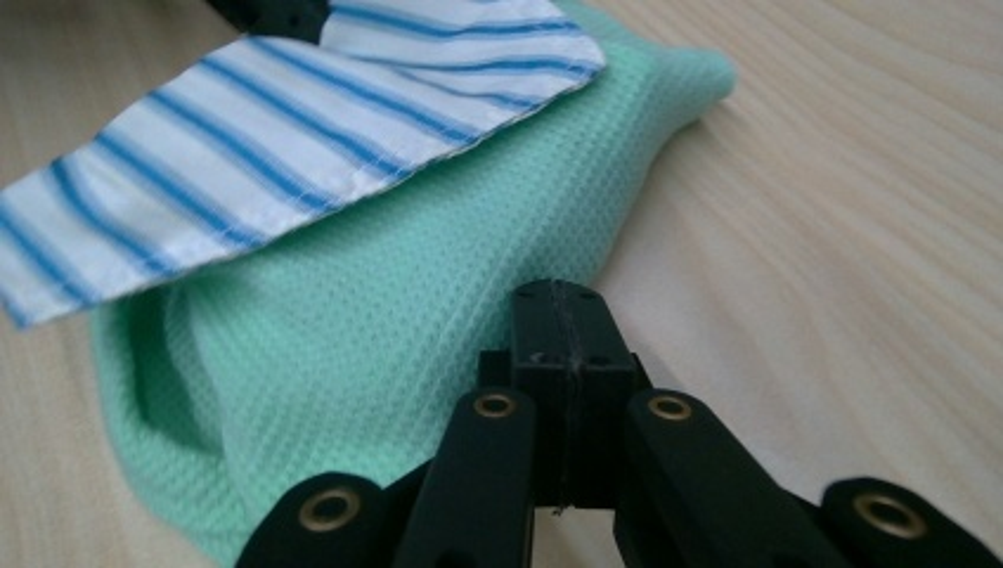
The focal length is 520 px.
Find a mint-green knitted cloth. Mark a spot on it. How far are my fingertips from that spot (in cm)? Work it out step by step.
Where the fingertips would meet: at (541, 313), depth ≈ 11.2 cm
Mint-green knitted cloth: at (287, 365), depth ≈ 8.4 cm
Forward = object depth - fingertip depth = 8.4 - 11.2 = -2.8 cm
Right of the fingertips ≈ -4.4 cm
Down from the fingertips ≈ 0.7 cm
Distance = √(forward² + right² + down²) = √((-2.8)² + (-4.4)² + 0.7²) = 5.3 cm
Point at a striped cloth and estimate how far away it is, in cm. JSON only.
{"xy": [294, 124], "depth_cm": 10.7}
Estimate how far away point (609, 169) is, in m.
0.12
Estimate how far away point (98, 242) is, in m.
0.10
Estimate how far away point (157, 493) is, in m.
0.11
